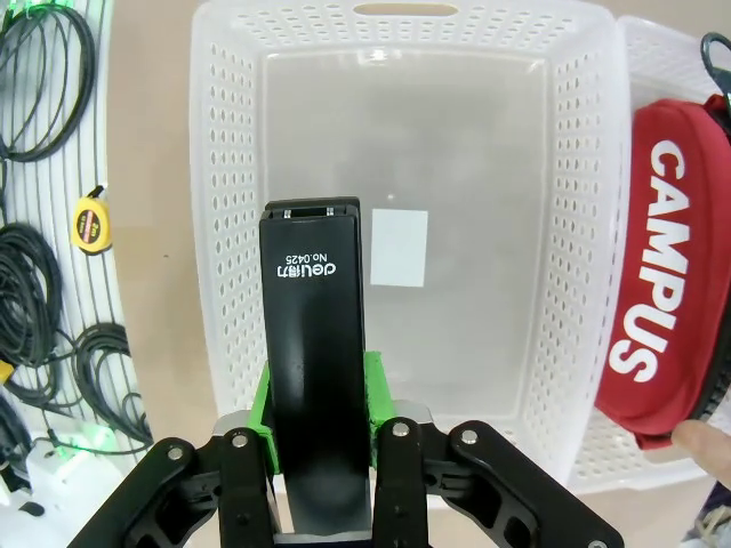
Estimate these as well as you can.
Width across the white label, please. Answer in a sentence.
The real width of the white label is roughly 3.5 cm.

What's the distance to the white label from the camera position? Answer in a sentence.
The z-distance from the camera to the white label is 26.2 cm.

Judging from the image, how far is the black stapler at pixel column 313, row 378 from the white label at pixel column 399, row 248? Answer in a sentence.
The distance of the black stapler from the white label is about 16.3 cm.

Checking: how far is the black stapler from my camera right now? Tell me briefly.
The scene depth at the black stapler is 11.1 cm.

